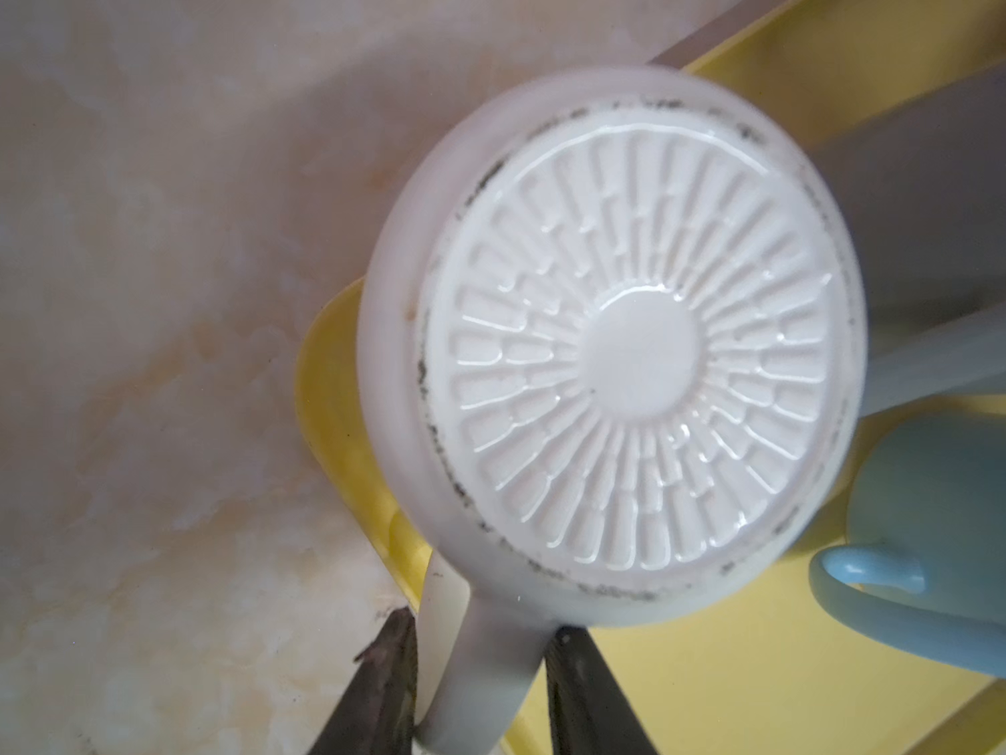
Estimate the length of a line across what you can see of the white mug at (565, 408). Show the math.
True size ≈ 8.8 cm
Edge pixels: (371, 441), (864, 358)
Size in the image = √((864 - 371)² + (441 - 358)²) = 500 px
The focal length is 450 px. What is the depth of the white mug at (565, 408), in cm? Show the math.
Depth = focal length × true size / size in the image = 450 × 8.8 / 500 = 7.9 cm
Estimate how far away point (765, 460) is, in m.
0.078
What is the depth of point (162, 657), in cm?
14.9
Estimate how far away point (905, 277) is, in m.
0.107
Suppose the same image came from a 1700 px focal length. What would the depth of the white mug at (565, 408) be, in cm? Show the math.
Depth = focal length × true size / size in the image = 1700 × 8.8 / 500 = 29.9 cm
